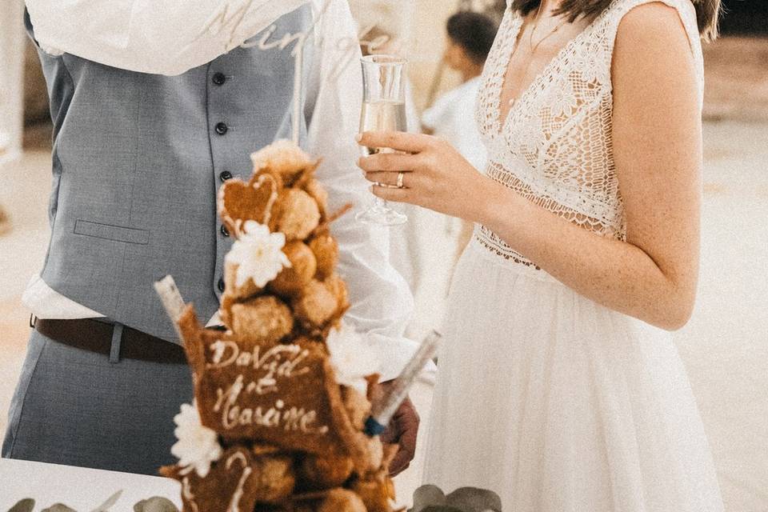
Prompt: Is the gray waistcoat near column 156, row 174 more than 0.9 meters from where the picture was taken?
Response: yes

Prompt: Looking at this photo, what's the depth of the brown leather belt near column 103, row 341 in m?
Response: about 1.80 meters

Prompt: Between the cake topper banner near column 265, row 390 and the blurred person in background near column 462, row 97, what's closest to the camera?
Response: the cake topper banner

Prompt: Estimate how far from the lens the champagne flute near column 382, row 119 is. Measure in m.
Response: about 1.50 meters

Prompt: At what distance from the camera does pixel column 580, row 166 appear in m?
Response: about 1.73 meters

Prompt: I want to know how far pixel column 522, row 437 is from the camera. Measure in m.
Response: about 1.81 meters

Prompt: Find the distance between pixel column 95, row 283 and the camera. Measure in m.
Response: about 1.76 meters

Prompt: Give the depth of pixel column 551, row 261 relative to the camera. Measure in m.
Response: about 1.67 meters

